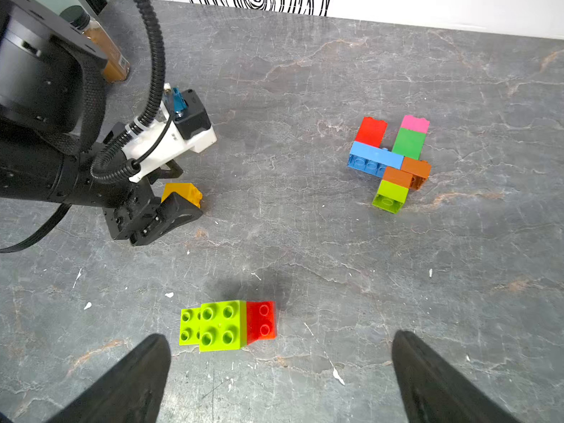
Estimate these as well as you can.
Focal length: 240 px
[request] Interpolating halfway from the pink brick at 414,124 toward the lime square brick at 224,316, is the new point to the right or left of where you started?
Options: right | left
[reply] left
[request] With x increasing toward the image's left edge, which of the pink brick at 414,124 or the lime square brick at 224,316 has the larger x?
Options: the lime square brick | the pink brick
[reply] the lime square brick
[request] If the gripper ignored the item closer to the image's bottom edge, which of the pink brick at 414,124 or the lime square brick at 224,316 would it pick?
Options: the pink brick | the lime square brick
[reply] the pink brick
[request] Pushing a blind up over this picture from the bottom, which disappears first: the pink brick at 414,124 or the lime square brick at 224,316?
Options: the pink brick | the lime square brick
[reply] the lime square brick
